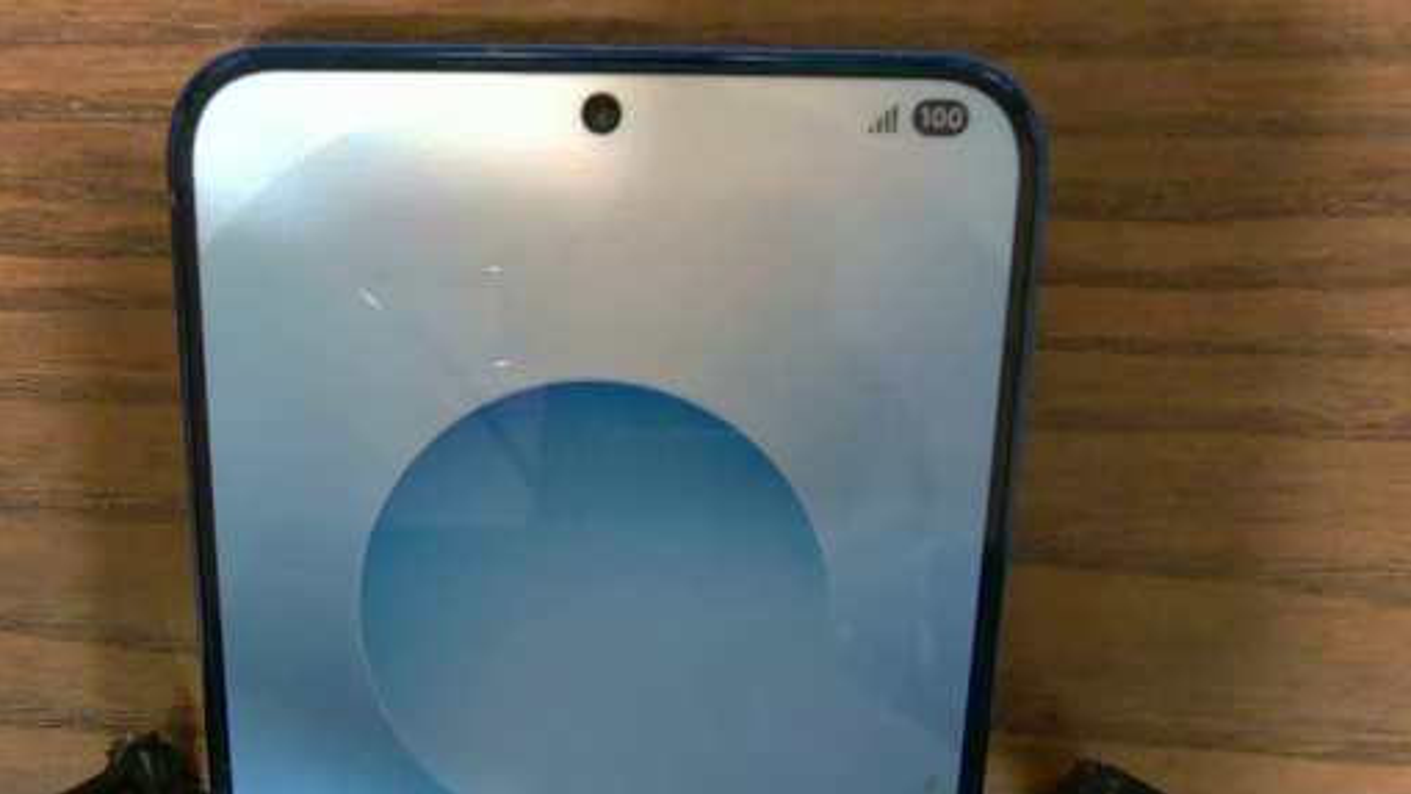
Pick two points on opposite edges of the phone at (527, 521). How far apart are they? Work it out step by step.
Physical size ≈ 7.6 cm
Endpoints: (195, 521), (1005, 521)
Size in the image = 1005 - 195 = 810 px
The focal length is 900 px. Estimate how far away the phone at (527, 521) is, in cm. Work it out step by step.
Distance from the camera = focal length × physical size / size in the image = 900 × 7.6 / 810 = 8.4 cm
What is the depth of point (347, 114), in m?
0.077
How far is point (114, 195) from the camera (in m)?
0.084
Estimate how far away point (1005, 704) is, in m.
0.093
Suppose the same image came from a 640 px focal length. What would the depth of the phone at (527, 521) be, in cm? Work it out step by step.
Distance from the camera = focal length × physical size / size in the image = 640 × 7.6 / 810 = 6.0 cm
